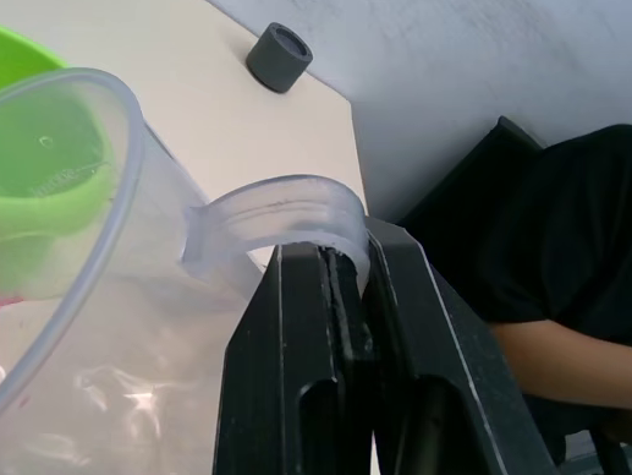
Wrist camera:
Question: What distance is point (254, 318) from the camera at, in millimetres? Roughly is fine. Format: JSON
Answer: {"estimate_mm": 63}

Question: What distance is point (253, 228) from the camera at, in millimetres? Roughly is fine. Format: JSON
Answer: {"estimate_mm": 78}

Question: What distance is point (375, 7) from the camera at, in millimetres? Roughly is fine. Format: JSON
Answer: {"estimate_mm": 614}

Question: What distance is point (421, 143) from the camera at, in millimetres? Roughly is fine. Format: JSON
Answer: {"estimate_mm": 771}

